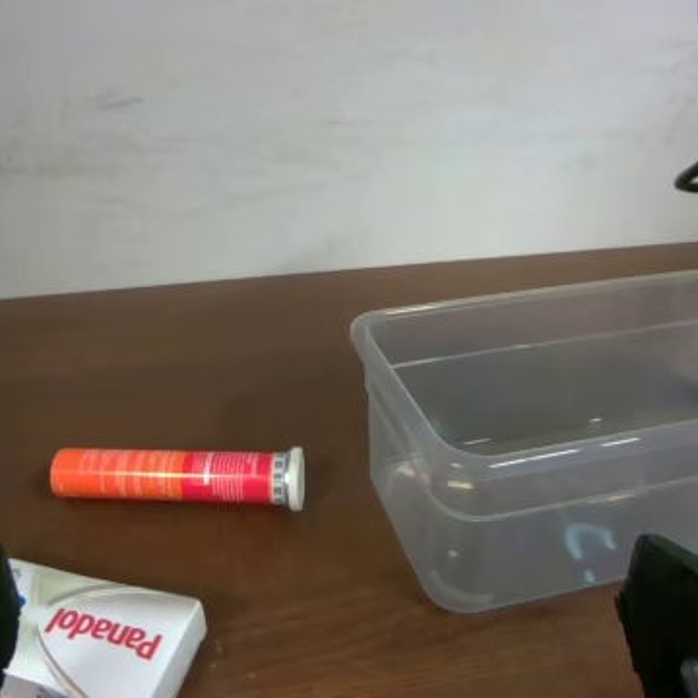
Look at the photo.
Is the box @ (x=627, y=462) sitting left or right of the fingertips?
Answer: right
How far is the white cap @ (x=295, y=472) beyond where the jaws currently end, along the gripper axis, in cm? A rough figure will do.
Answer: approx. 20 centimeters
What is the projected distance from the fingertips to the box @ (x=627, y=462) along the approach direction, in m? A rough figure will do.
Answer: approx. 0.14 meters
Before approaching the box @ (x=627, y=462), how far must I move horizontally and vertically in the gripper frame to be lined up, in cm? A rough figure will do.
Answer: 12 centimeters right, 8 centimeters down
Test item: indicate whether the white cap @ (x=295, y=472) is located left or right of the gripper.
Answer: left
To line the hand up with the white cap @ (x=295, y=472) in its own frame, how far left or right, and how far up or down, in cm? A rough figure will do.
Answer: 2 centimeters left, 13 centimeters down
